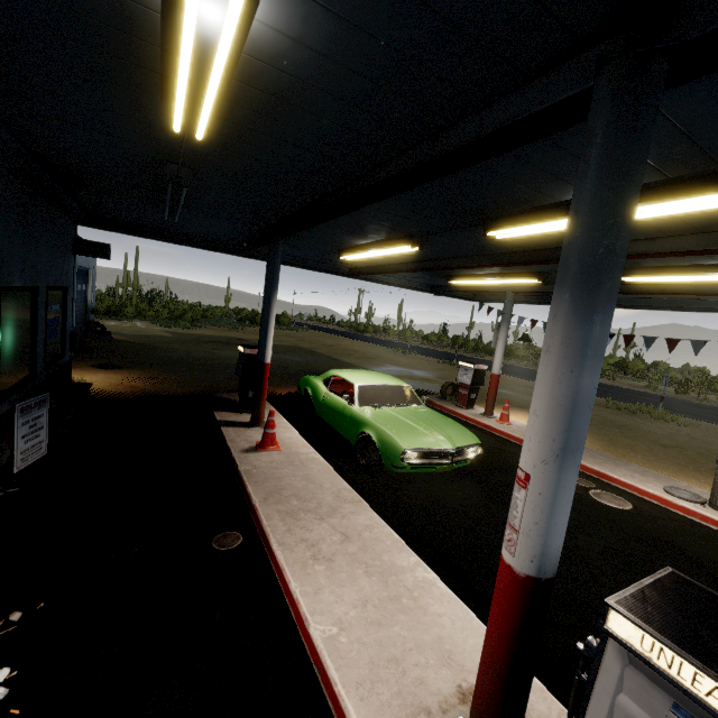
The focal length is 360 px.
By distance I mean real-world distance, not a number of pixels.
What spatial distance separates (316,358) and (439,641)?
18.9m

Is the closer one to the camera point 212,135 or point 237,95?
point 237,95

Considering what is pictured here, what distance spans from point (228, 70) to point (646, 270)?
7.08 meters

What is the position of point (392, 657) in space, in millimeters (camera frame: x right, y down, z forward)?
(258, 2331, 2799)

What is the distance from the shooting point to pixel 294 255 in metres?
10.8

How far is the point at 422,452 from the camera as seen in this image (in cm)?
593

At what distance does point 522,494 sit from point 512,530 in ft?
0.72

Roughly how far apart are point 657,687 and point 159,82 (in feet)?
14.7

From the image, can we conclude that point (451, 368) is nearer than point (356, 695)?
No

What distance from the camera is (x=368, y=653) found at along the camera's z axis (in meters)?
2.81

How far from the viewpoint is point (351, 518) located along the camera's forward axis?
4625 mm

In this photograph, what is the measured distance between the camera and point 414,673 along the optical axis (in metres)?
2.70

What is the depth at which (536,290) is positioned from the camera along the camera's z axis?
32.8 ft

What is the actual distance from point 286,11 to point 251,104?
1.07 meters

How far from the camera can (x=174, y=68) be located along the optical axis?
2.30 metres

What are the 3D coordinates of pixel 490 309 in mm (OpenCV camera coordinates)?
(5221, -1977, 14219)

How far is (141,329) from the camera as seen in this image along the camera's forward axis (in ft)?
87.3

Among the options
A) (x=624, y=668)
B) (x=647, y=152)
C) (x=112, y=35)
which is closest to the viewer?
(x=624, y=668)

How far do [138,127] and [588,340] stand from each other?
4.29 metres

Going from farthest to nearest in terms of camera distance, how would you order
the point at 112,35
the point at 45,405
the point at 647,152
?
the point at 45,405
the point at 112,35
the point at 647,152

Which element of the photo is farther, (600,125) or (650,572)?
(650,572)

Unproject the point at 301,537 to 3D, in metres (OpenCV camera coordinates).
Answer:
(-0.66, 2.04, 4.10)

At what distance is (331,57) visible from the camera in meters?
2.18
